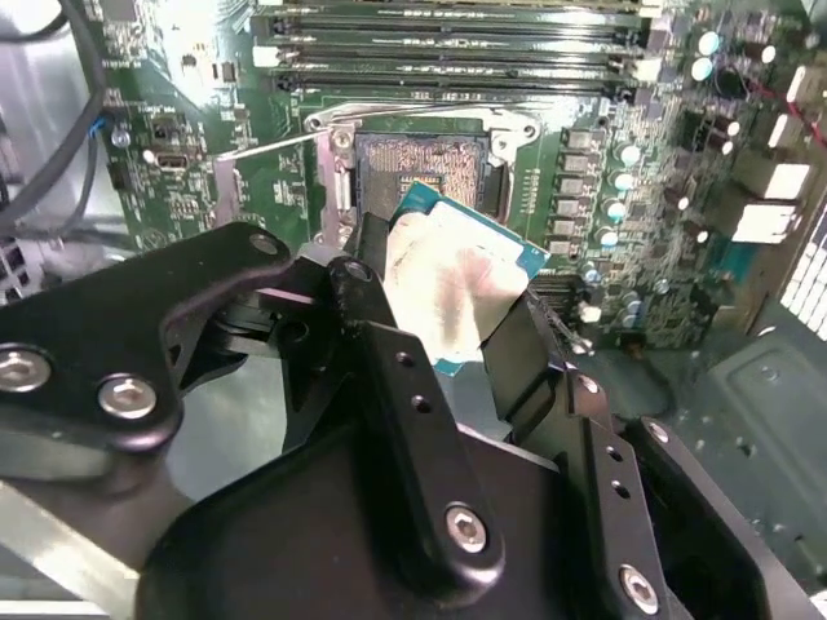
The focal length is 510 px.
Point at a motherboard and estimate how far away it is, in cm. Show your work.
Location: (592, 123)
Edges: (110, 173), (805, 173)
Apparent size = 805 - 110 = 695 px
Physical size ≈ 30.1 cm
Depth = focal length × physical size / apparent size = 510 × 30.1 / 695 = 22.1 cm
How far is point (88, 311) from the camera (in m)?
0.07
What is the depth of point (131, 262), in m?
0.09
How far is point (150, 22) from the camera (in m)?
0.20
